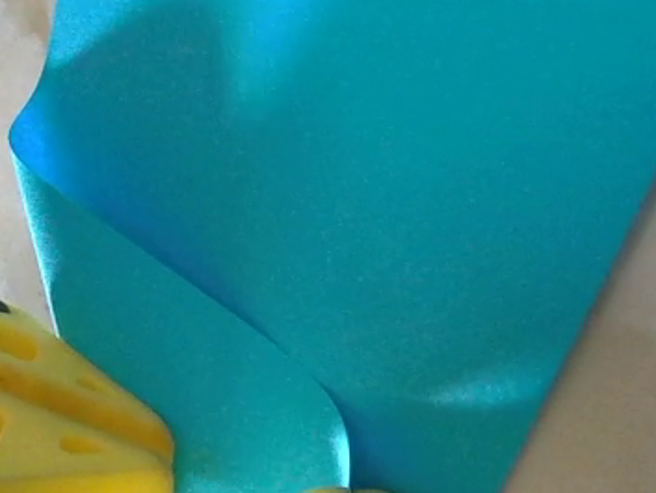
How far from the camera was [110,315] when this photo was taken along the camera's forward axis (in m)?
0.118

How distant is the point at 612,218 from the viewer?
6.9 centimetres

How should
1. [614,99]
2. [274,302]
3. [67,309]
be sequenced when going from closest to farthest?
[614,99] < [274,302] < [67,309]

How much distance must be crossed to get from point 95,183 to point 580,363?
0.082m

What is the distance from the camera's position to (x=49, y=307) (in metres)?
0.128

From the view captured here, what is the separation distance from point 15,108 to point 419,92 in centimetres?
8.6

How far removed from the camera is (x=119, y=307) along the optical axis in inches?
4.58

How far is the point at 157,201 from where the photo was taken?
11.1 centimetres

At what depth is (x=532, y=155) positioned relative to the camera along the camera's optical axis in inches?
2.89

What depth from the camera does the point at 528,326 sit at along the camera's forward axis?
0.249 feet

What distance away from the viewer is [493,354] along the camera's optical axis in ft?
0.258

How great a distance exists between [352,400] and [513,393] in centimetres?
2.2

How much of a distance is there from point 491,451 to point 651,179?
0.112 feet

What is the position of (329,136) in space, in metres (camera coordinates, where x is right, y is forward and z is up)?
(0.000, 0.089, 0.013)

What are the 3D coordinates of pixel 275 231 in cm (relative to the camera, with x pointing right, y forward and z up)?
(-0.7, 9.7, 0.2)

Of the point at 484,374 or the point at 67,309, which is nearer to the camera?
the point at 484,374

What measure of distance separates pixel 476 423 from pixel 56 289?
3.11 inches

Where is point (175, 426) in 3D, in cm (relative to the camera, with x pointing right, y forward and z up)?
(-2.3, 11.0, -2.7)

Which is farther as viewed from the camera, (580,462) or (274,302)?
(274,302)

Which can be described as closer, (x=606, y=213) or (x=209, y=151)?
(x=606, y=213)

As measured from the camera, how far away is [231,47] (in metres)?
0.098

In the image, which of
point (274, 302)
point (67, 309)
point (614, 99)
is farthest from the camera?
point (67, 309)

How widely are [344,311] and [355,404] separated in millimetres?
12
